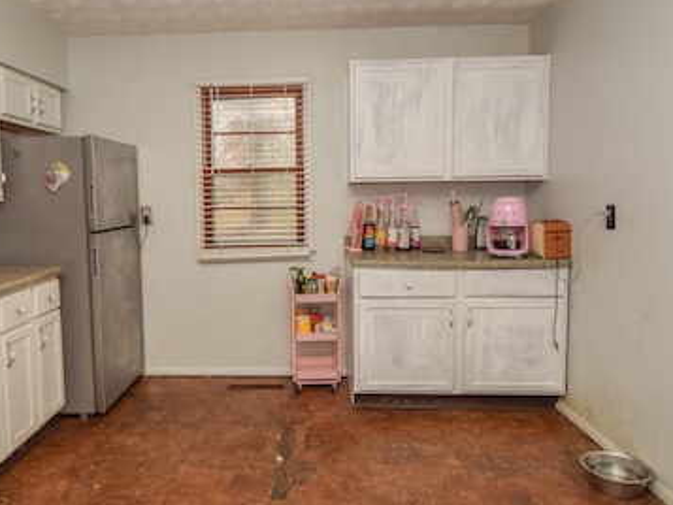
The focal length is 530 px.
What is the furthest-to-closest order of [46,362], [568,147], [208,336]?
[208,336] → [568,147] → [46,362]

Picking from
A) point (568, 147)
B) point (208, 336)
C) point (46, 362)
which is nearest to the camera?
point (46, 362)

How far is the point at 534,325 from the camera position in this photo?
10.7 feet

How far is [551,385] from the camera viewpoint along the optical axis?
10.8 ft

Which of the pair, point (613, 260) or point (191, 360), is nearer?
point (613, 260)

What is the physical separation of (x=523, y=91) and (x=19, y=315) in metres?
3.14

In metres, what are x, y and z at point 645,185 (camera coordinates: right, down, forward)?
(1.34, -0.30, 2.51)

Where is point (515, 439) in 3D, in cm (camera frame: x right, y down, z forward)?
(91, 98, 296)

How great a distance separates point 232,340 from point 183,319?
387 millimetres

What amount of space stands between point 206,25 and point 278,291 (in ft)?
6.19

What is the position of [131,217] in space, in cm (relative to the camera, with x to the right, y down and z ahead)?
(-141, -24, 343)

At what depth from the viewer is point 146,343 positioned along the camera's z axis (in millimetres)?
3742

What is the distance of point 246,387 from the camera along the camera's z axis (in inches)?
141

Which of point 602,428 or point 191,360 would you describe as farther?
point 191,360

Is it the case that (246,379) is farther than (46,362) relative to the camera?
Yes

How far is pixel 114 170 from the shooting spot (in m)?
3.11

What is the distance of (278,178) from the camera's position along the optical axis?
144 inches

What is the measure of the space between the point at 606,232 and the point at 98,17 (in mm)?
3162

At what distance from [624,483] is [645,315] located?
721 millimetres

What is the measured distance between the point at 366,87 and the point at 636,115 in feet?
4.75

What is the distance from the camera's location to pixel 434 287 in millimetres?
3212

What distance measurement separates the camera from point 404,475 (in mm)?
2543

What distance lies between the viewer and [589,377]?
306cm
